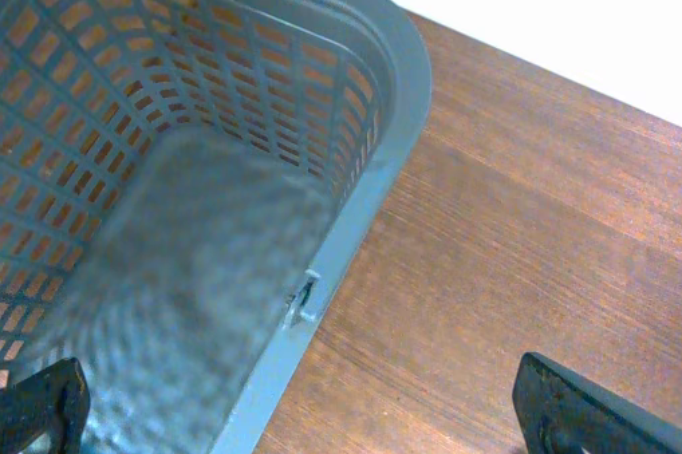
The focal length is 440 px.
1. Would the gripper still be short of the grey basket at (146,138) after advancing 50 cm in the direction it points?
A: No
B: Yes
A
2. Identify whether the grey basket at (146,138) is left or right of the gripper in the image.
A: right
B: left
B
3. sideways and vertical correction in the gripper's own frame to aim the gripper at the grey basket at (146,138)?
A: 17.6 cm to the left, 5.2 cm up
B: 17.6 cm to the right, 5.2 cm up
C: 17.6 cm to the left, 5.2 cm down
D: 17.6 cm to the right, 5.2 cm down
C
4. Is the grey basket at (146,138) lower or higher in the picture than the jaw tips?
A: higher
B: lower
A
